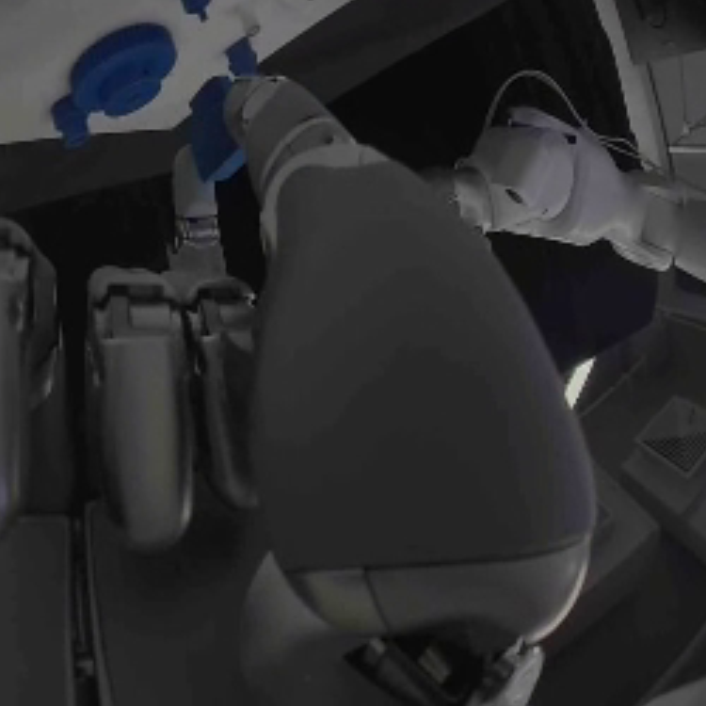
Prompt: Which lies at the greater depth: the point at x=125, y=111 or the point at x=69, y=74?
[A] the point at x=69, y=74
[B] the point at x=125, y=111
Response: [B] the point at x=125, y=111

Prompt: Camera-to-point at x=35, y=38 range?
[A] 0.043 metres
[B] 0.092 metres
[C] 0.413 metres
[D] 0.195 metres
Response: [B] 0.092 metres

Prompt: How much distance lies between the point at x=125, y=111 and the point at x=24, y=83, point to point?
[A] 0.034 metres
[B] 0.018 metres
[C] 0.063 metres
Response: [C] 0.063 metres

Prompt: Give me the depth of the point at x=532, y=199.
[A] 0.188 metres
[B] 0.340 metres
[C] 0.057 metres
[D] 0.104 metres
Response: [B] 0.340 metres

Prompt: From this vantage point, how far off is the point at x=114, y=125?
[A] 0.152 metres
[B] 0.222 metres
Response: [B] 0.222 metres

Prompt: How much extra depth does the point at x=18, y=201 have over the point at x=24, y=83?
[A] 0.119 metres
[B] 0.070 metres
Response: [A] 0.119 metres

